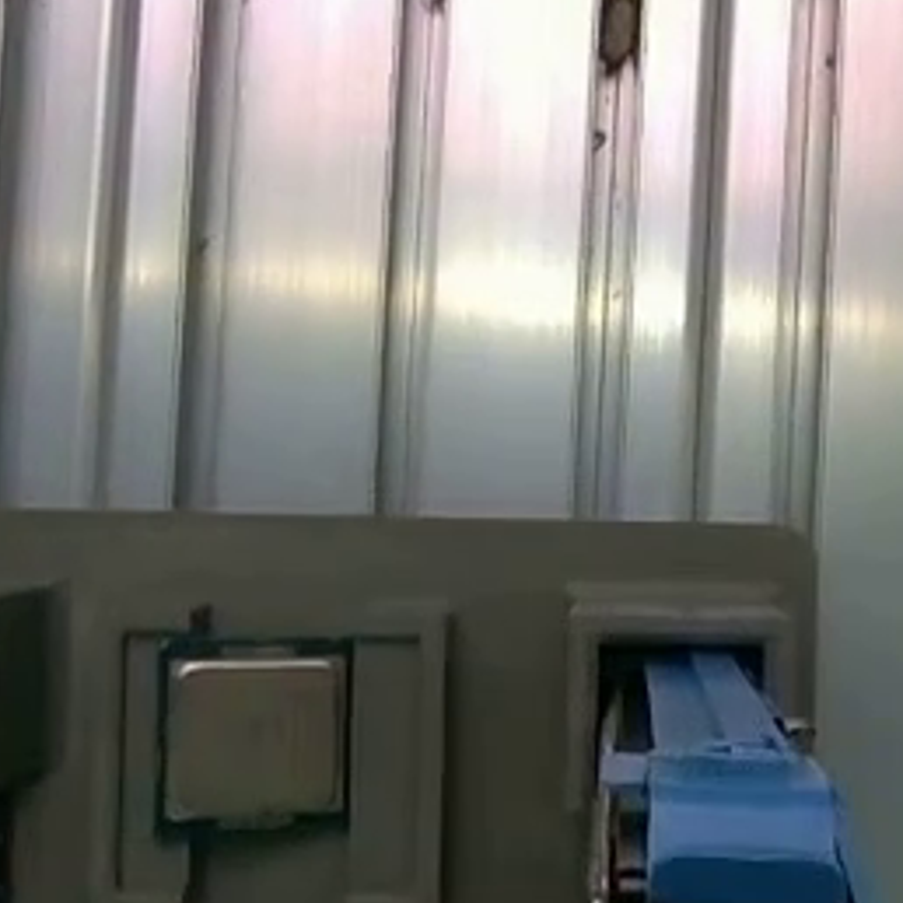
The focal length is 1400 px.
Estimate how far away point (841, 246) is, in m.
0.283
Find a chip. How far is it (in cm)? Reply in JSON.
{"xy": [250, 736], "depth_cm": 25.9}
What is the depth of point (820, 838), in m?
0.123
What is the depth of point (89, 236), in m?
0.278
